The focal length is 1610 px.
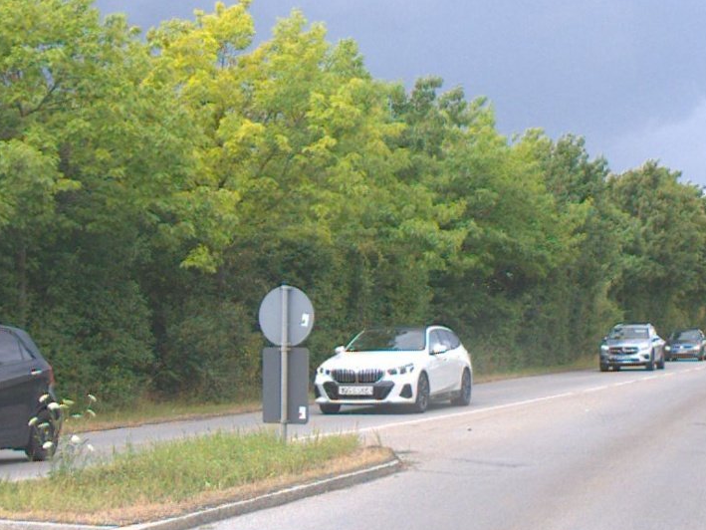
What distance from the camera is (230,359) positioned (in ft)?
108

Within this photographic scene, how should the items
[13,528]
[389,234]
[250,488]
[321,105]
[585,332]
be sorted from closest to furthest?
[13,528] → [250,488] → [321,105] → [389,234] → [585,332]

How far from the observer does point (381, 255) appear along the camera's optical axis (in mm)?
42410

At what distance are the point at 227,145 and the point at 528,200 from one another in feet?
70.6

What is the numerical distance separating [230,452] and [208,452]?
28 cm

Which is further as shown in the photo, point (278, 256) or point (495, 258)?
point (495, 258)

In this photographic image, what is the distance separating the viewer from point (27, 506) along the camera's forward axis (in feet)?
36.5

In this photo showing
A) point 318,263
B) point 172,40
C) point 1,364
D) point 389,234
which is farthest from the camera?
point 389,234

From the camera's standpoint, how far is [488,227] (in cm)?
5162

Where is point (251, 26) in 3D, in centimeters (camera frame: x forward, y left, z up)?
(3481, 220, 492)

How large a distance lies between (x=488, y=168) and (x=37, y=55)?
2989cm

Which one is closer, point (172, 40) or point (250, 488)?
point (250, 488)

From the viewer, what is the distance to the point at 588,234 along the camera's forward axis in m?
60.0

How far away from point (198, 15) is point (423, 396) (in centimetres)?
1072

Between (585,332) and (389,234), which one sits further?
(585,332)

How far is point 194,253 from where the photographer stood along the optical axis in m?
32.4

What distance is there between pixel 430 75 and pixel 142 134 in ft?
65.9

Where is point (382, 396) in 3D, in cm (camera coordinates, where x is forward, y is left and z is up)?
(2807, -51, -217)

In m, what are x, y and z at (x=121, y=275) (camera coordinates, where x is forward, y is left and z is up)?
(33.78, 4.87, -0.20)

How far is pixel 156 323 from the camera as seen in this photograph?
114ft

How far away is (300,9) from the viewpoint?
112 feet

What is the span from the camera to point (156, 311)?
34.0m

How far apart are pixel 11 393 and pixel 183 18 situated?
504 inches
